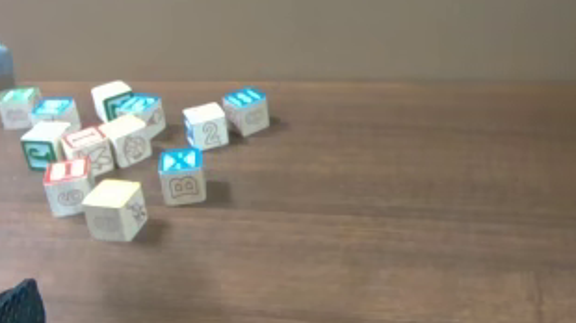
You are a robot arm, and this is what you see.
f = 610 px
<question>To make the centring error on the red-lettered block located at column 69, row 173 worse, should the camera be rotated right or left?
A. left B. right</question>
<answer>B</answer>
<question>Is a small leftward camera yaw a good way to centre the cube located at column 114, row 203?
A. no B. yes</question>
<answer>B</answer>
